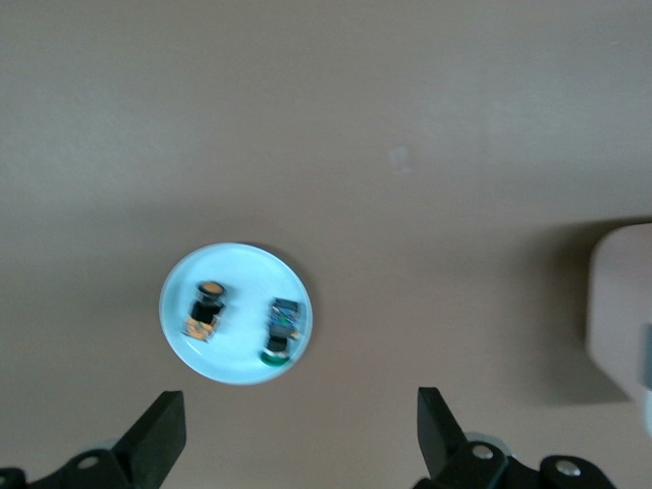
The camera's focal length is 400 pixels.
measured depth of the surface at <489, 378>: 0.531 meters
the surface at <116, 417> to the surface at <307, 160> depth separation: 0.080 meters
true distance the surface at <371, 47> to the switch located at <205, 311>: 0.362 meters
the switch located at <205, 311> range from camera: 0.479 meters
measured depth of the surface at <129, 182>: 0.472 meters
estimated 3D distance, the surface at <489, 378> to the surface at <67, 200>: 0.587 meters
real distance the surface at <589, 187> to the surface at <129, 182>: 0.554 meters
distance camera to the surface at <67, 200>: 0.477 meters
